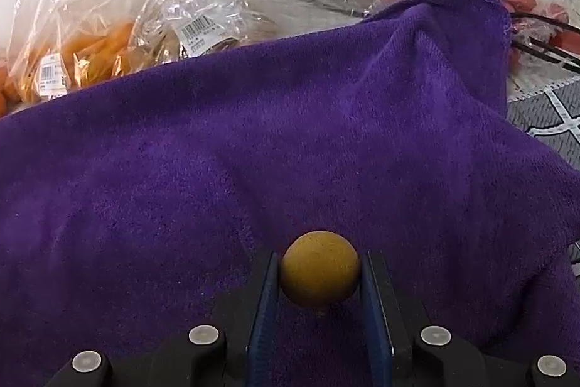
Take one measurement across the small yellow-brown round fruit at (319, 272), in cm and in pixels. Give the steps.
Real span: about 2.4 cm
Endpoints: (319, 230), (319, 309)
Span in the image = 309 - 230 = 79 px
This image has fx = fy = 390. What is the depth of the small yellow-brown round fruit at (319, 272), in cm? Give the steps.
Depth = focal length * real span / span in the image = 390 * 2.4 / 79 = 11.8 cm
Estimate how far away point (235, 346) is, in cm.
7.3
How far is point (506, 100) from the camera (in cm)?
19.0
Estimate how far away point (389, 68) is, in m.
0.193
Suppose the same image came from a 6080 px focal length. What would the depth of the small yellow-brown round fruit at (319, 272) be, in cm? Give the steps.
Depth = focal length * real span / span in the image = 6080 * 2.4 / 79 = 184.7 cm
